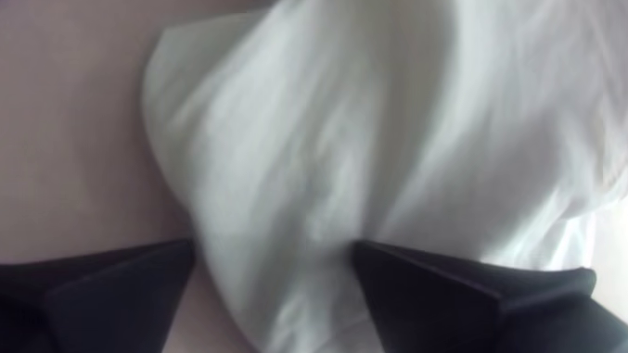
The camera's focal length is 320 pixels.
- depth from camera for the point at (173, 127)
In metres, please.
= 0.111
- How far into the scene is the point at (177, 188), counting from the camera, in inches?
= 4.4
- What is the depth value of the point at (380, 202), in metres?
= 0.116
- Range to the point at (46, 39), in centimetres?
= 11.3
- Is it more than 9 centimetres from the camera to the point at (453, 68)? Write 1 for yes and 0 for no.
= 1
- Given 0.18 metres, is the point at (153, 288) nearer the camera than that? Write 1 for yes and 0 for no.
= 1
